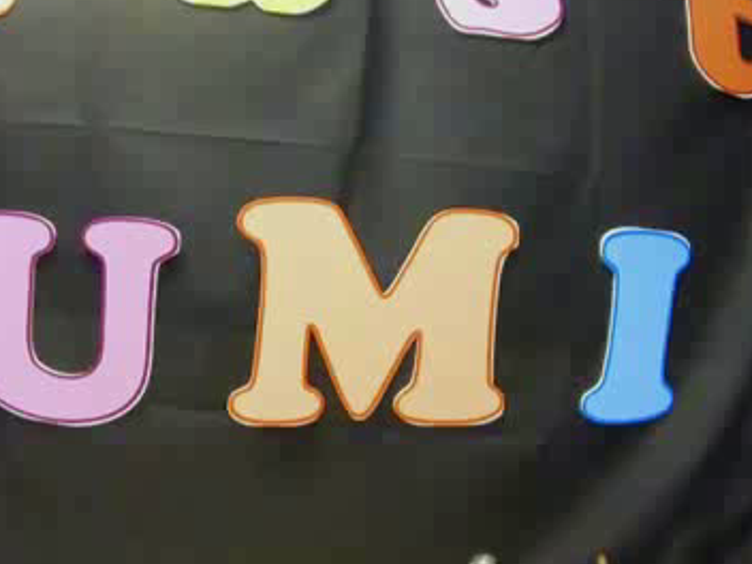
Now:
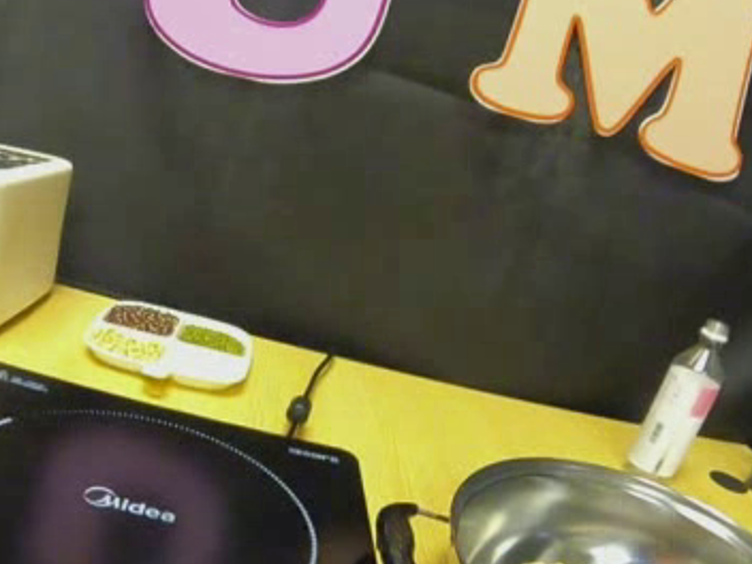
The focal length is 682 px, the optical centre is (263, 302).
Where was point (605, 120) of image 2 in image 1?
[357, 407]
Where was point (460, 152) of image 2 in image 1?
[243, 455]
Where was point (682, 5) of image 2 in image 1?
[412, 277]
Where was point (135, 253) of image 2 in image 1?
[6, 561]
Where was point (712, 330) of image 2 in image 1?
[478, 563]
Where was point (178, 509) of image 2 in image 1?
out of view
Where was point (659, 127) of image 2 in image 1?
[411, 397]
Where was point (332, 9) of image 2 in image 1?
[109, 358]
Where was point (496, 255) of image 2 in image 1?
[295, 527]
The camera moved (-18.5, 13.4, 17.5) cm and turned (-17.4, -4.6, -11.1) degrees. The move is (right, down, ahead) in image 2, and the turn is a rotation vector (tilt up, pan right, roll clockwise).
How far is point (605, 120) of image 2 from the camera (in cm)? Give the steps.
Match in image 1: (357, 407)
Lens distortion: too large to triangulate
Depth by eye ≈ 64.0 cm
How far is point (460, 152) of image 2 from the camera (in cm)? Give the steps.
Match in image 1: (243, 455)
Lens distortion: too large to triangulate
Depth by eye ≈ 69.2 cm
